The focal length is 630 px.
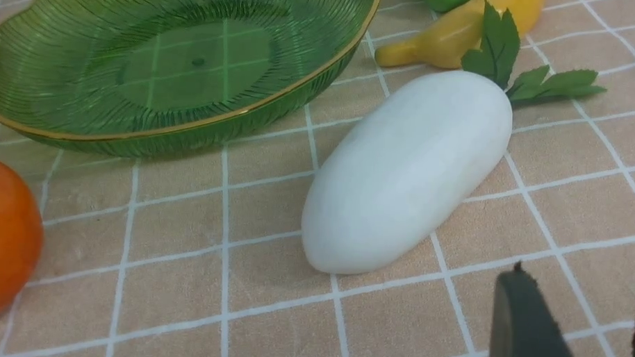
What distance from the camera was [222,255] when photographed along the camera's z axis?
11.88 inches

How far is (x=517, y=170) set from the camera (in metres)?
0.313

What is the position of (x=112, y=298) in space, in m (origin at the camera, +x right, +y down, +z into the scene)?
(-0.093, 0.055, 0.294)

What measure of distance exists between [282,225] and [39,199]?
0.141m

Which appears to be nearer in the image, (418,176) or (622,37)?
(418,176)

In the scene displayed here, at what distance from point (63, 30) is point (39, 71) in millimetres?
42

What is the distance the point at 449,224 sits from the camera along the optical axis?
0.294 meters

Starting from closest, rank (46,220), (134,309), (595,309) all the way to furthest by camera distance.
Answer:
(595,309) < (134,309) < (46,220)

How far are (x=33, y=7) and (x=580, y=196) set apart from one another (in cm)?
37.9

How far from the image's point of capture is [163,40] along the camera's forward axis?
46.2 cm

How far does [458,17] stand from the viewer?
0.377m

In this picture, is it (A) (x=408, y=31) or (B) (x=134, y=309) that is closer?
(B) (x=134, y=309)

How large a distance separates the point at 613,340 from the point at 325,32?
271 millimetres

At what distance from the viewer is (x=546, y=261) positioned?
0.270 metres

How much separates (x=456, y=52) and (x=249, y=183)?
15.0 cm

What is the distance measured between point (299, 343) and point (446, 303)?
0.207 feet

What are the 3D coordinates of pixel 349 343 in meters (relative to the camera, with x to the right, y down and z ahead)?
(0.013, 0.067, 0.257)

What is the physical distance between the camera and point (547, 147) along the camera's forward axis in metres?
0.322

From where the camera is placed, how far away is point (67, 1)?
46.3 cm

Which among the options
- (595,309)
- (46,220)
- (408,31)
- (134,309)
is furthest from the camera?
(408,31)

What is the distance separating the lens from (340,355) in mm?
253

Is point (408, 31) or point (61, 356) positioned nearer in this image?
point (61, 356)

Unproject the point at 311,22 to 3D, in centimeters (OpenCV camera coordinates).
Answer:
(-0.4, -11.1, 44.6)
